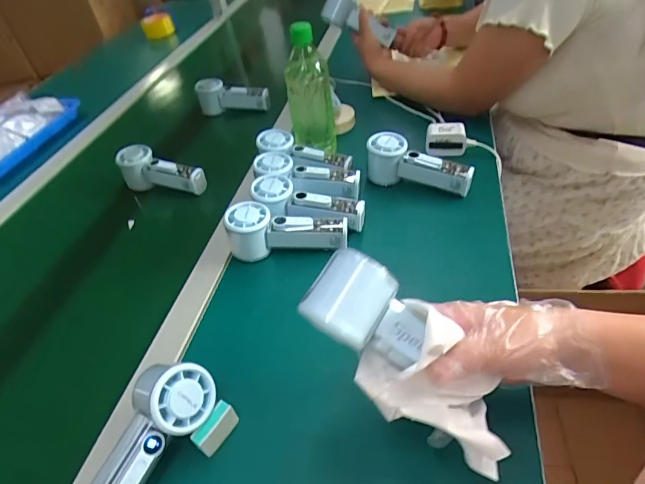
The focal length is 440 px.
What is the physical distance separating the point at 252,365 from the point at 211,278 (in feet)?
0.428

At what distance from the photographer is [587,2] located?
551 millimetres

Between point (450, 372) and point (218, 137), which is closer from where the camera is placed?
point (450, 372)

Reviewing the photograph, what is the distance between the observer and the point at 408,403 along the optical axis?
1.052 feet

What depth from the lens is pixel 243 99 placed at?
2.895 feet

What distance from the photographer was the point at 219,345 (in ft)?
1.928

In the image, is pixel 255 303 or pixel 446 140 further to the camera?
pixel 446 140

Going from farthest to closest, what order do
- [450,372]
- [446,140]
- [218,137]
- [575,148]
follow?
[218,137] > [575,148] > [446,140] > [450,372]

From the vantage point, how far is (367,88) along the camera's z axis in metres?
0.860

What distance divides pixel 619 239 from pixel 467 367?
0.712 metres

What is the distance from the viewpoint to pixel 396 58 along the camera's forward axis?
0.883 m

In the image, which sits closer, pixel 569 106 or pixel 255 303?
pixel 255 303

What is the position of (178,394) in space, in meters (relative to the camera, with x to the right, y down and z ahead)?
(-0.121, 0.128, 0.366)

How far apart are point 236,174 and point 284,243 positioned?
602mm

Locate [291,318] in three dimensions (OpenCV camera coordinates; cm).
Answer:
(-4.2, 10.4, 59.2)

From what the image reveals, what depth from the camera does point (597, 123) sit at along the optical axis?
27.34 inches

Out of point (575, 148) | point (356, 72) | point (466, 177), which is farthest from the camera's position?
point (356, 72)

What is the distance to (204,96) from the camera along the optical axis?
902 millimetres

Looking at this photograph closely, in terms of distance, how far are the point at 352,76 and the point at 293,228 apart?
486mm

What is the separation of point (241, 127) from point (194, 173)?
34.6 cm

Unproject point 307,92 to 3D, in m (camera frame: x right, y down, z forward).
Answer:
(-0.021, -0.217, 0.630)

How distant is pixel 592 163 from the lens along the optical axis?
72.6 centimetres

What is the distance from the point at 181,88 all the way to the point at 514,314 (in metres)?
0.791
